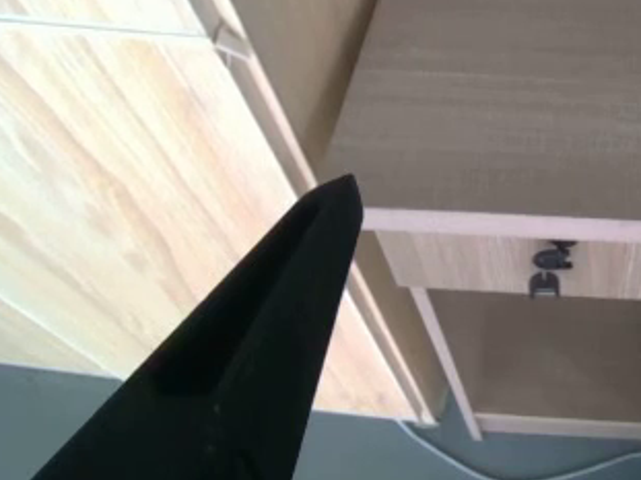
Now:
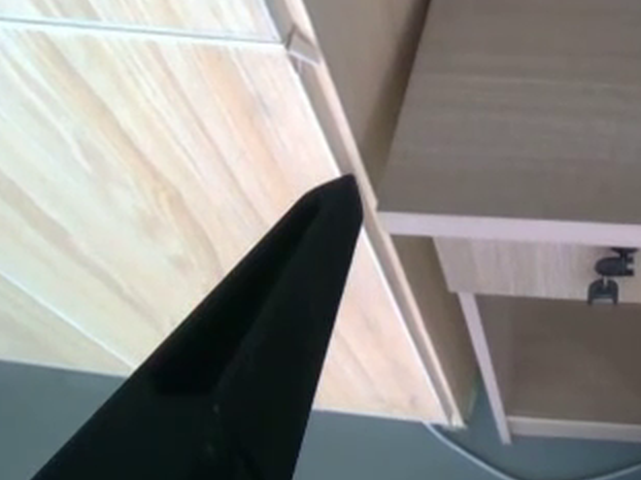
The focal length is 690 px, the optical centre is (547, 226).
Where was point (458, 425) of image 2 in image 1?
[429, 422]
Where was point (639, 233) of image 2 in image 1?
[581, 226]
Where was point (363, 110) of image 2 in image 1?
[305, 104]
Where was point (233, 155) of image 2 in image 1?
[174, 150]
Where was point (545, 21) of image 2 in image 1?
[489, 17]
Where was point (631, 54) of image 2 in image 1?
[573, 49]
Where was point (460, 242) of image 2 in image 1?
[402, 235]
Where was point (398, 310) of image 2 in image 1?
[353, 305]
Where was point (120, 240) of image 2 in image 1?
[73, 236]
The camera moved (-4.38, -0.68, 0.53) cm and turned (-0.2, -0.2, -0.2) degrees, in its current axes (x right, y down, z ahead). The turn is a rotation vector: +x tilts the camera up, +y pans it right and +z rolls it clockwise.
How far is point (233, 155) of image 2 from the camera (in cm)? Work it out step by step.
In image 1: (174, 150)
Lens distortion: small
With the camera's turn undone = (174, 150) rotated by (0.2, 0.2, 0.2) degrees = (177, 146)
Shift in x = 177 - 233 = -56 px
Pixels from centre = 177 - 547 = -370 px
Depth = (focal length * move right - pixels from centre * move ahead) / shift = (690 * (-4.38) - (-370) * 0.53) / (-56) = (-3022.2 - (-196.1)) / (-56) = -2826.1 / (-56) = 50.5 cm
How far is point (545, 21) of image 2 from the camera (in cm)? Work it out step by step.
In image 1: (489, 17)
Lens distortion: small
With the camera's turn undone = (489, 17) rotated by (0.2, 0.2, 0.2) degrees = (492, 14)
Shift in x = 492 - 545 = -53 px
Pixels from centre = 492 - 547 = -55 px
Depth = (focal length * move right - pixels from centre * move ahead) / shift = (690 * (-4.38) - (-55) * 0.53) / (-53) = (-3022.2 - (-29.15)) / (-53) = -2993.05 / (-53) = 56.5 cm
